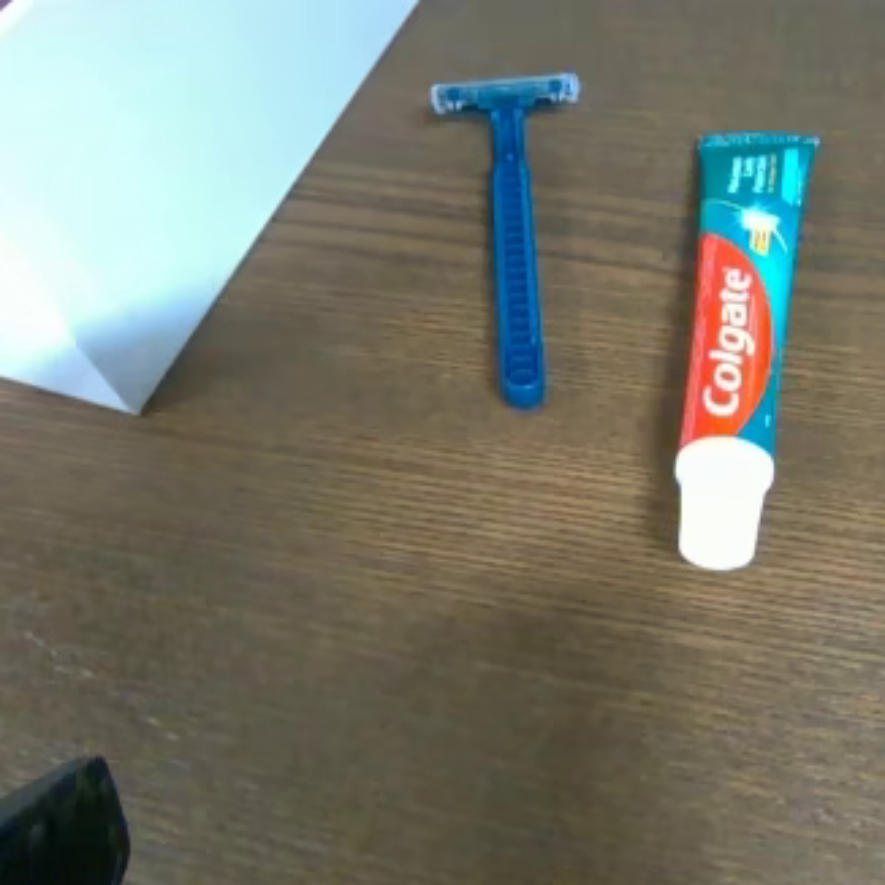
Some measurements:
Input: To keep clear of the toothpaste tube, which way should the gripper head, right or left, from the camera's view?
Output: left
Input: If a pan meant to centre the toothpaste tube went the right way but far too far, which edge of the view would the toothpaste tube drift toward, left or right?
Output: left
